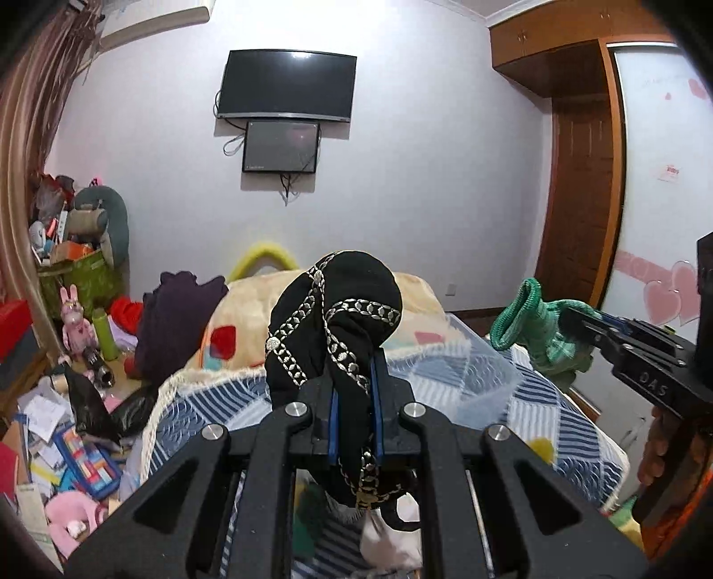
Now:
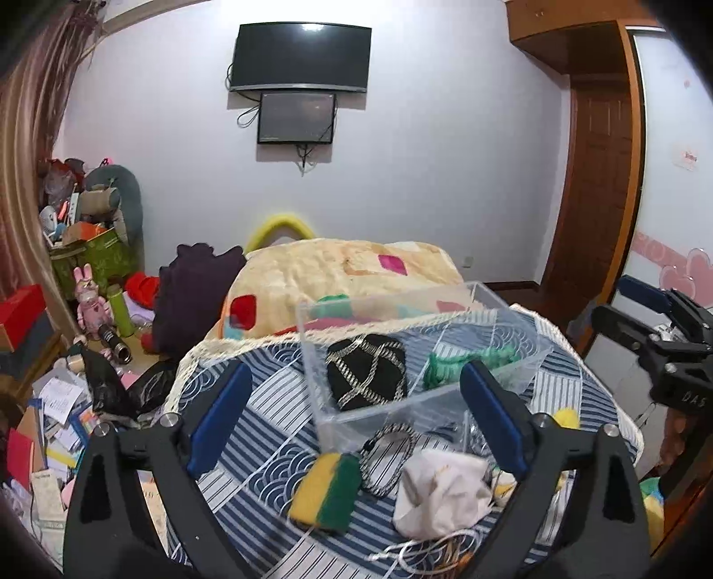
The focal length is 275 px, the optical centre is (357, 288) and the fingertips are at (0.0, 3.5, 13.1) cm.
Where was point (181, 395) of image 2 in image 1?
[158, 422]
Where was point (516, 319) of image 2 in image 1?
[489, 349]
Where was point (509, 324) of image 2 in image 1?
[483, 354]
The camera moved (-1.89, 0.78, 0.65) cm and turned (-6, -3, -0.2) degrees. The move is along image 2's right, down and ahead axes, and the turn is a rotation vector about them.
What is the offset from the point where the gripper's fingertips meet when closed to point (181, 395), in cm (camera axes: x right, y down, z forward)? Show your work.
In image 1: (158, 422)
Lens distortion: too large to triangulate
Depth ≈ 26.4 cm
Right of the camera ≈ -21.3 cm
Down from the camera ≈ 13.0 cm
From the fingertips = (right, down, depth) − fingertips = (-21.3, 13.0, 26.4) − (0.0, 3.5, 13.1) = (-21.3, 9.5, 13.3) cm
Between the fingers? no
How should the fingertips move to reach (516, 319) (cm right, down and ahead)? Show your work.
In image 1: (489, 349)
Lens distortion: too large to triangulate
Depth ≈ 29.4 cm
Right of the camera ≈ 19.4 cm
Down from the camera ≈ 3.8 cm
From the fingertips = (right, down, depth) − fingertips = (19.4, 3.8, 29.4) − (0.0, 3.5, 13.1) = (19.4, 0.3, 16.3) cm
Between the fingers? no
